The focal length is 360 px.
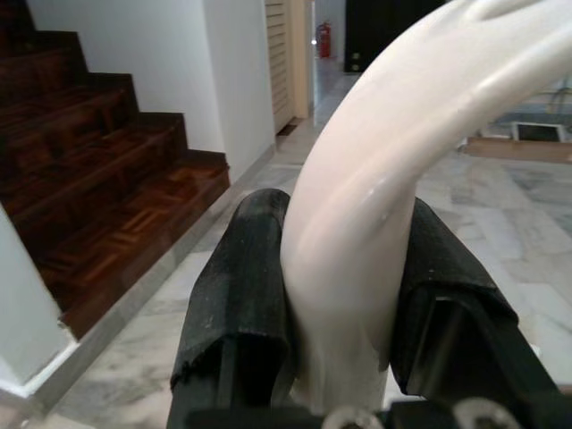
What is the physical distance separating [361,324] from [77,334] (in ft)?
3.438

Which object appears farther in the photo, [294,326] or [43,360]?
[43,360]

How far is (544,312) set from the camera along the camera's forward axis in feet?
3.362

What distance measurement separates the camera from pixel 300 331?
0.203 ft

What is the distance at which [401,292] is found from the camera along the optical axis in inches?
2.47

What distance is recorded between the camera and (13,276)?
770mm

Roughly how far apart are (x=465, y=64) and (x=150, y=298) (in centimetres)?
122.6

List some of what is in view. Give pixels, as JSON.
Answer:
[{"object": "dustpan handle", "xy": [375, 179]}]

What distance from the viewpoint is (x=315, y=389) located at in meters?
0.068

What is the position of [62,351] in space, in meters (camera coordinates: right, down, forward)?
(-0.547, 0.347, 0.882)

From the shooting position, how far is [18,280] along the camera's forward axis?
30.56 inches

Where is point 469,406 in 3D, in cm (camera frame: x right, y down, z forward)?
(3.5, 3.7, 6.9)

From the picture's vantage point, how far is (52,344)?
858 mm

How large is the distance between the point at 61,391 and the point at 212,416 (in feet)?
3.457

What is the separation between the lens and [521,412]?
0.066 metres

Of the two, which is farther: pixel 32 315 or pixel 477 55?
pixel 32 315

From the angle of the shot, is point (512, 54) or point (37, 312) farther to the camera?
point (37, 312)

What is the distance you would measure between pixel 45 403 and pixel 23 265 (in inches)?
13.28
